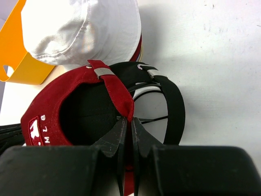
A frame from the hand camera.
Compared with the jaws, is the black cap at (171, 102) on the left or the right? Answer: right
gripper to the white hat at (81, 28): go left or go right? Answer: left
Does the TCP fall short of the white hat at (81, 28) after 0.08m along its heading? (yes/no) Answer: yes
